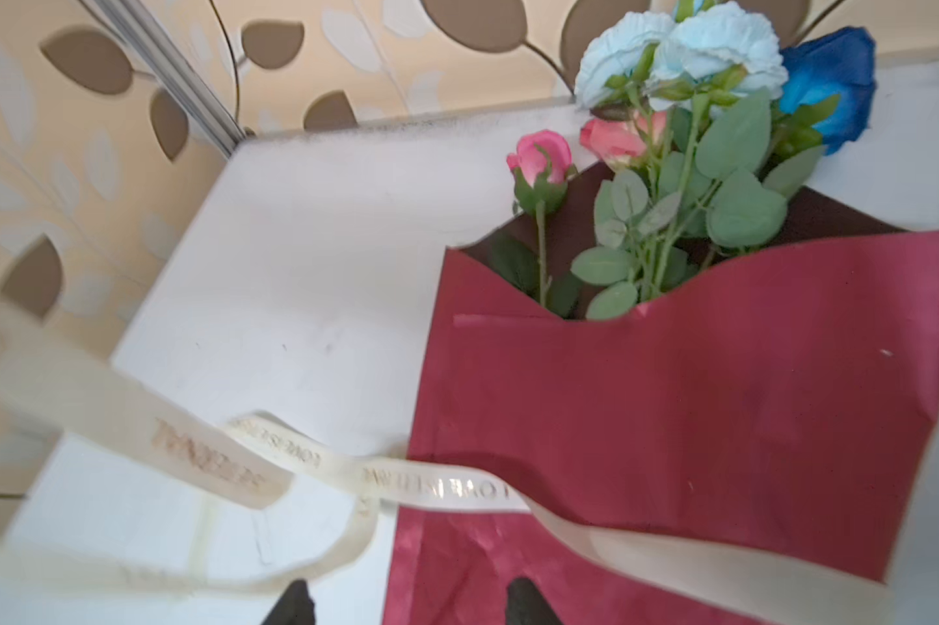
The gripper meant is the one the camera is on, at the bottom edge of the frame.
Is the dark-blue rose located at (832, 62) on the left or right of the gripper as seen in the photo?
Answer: Right.
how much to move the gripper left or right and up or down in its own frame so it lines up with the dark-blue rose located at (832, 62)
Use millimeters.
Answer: Right: 246 mm, up: 116 mm.
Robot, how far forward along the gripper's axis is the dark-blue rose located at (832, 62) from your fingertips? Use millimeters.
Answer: Roughly 231 mm.
